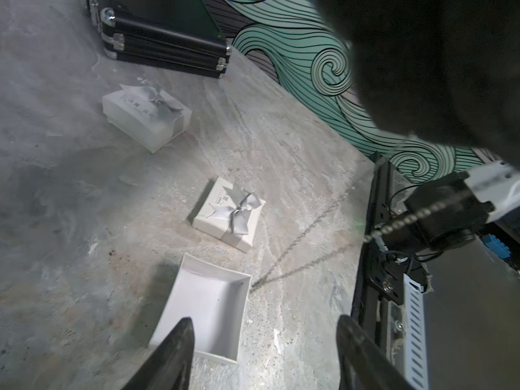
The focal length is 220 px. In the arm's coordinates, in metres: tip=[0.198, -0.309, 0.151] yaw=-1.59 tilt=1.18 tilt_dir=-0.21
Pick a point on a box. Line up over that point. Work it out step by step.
Box: at (209, 290)
Spot straight below the gripper: (203, 353)
Gap right in the image ≈ 0.000 m
Gap up in the image ≈ 0.053 m
Image right, in the arm's axes = (cos(yaw), sin(yaw)) = (cos(-1.59), sin(-1.59)) = (-0.019, -1.000)
Image up, in the arm's axes = (-sin(yaw), cos(yaw)) = (1.000, -0.019)
Move = gap right × image right + gap up × image up = 0.000 × (-0.019, -1.000) + 0.053 × (1.000, -0.019) = (0.053, -0.001) m
Goal = tip + move = (0.198, -0.309) + (0.053, -0.001) = (0.251, -0.310) m
Length of the move = √(0.053² + (-0.001)²) = 0.053 m
Lined up before moving (within 0.02 m)? 0.053 ≥ 0.02, so no
